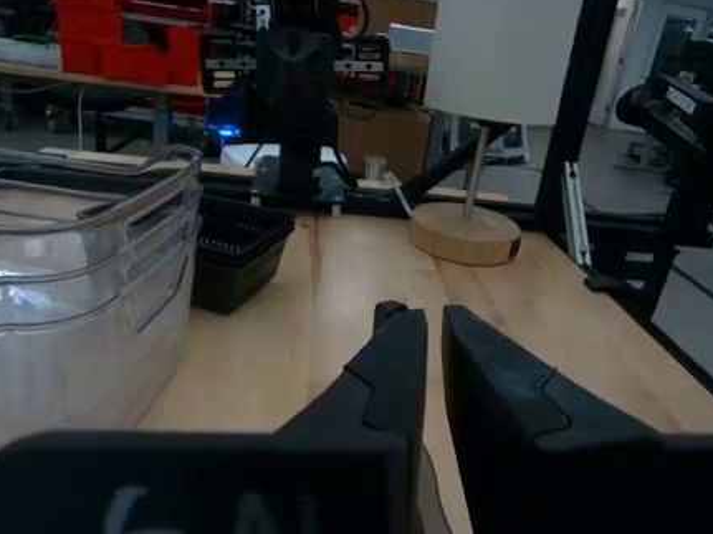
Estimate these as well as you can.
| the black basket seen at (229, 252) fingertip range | 14.8 inches |
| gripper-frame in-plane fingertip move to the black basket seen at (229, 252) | left: 5.9 inches and down: 4.2 inches |
